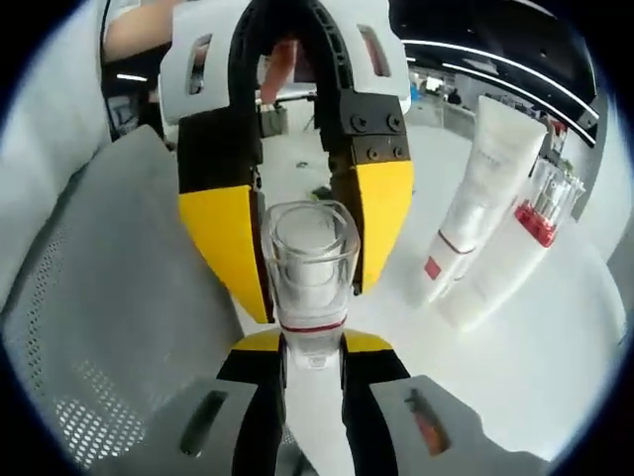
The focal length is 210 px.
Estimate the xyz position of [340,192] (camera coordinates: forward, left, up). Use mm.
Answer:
(72, -9, 16)

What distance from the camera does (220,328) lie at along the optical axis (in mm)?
165

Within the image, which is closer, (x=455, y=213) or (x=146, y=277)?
(x=455, y=213)

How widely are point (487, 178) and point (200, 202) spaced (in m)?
0.170

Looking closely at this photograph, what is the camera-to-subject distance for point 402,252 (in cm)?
23.1

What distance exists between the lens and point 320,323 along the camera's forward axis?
0.071 meters

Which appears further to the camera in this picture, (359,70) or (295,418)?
(295,418)

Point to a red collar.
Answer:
(536,225)

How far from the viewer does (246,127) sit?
0.048 metres

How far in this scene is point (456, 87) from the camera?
3.253 metres

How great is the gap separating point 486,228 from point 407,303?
0.345ft

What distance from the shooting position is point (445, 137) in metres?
0.726

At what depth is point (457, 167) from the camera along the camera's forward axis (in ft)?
1.486

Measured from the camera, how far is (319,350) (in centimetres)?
8.7

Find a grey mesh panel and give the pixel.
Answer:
(109,297)

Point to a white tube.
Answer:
(475,188)

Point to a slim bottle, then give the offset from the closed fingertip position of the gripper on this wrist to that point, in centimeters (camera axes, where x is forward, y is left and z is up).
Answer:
(309, 268), offset (-7.2, 1.2, 4.8)

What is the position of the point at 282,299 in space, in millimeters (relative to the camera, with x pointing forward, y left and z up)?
(65, 10, -20)

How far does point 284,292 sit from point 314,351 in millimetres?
45

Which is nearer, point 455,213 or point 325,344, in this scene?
point 325,344

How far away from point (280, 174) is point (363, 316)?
0.298 m
